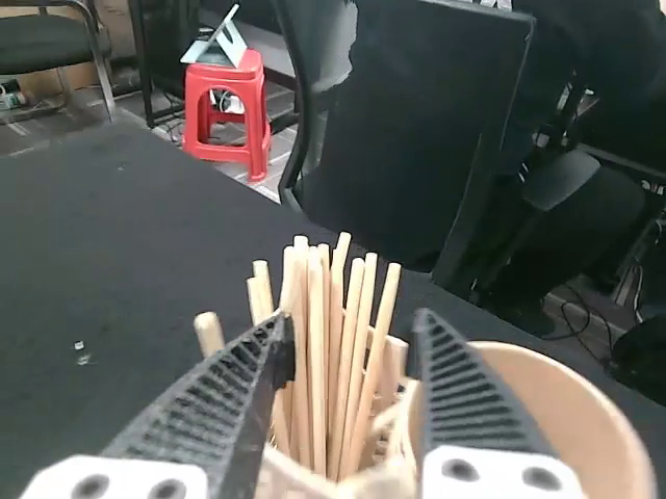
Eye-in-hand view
1. Checking: how far is pixel (173,42) from my camera right now?
A: 12.0 feet
B: 6.0 feet
B: 6.0 feet
2. Estimate depth: pixel (134,27).
A: 5.6 feet
B: 3.8 feet
A: 5.6 feet
3. Nearer to camera: pixel (402,95), or pixel (167,124)?
A: pixel (402,95)
B: pixel (167,124)
A: pixel (402,95)
4. Let me know the depth of pixel (236,143).
A: 5.7 feet
B: 9.4 feet
C: 3.5 feet
D: 2.1 feet
A: 5.7 feet
5. Find the distance between pixel (193,180) and the camera.
A: 1.7 feet
B: 3.2 feet
C: 6.0 feet
A: 1.7 feet
6. how far away is pixel (88,121) from the camera in this shot
A: 5.8 feet
B: 1.5 feet
C: 3.7 feet
D: 2.4 feet
A: 5.8 feet
7. What is the distance between pixel (193,180) and pixel (173,42), measured point to point?
A: 8.5 feet
B: 5.1 feet
B: 5.1 feet
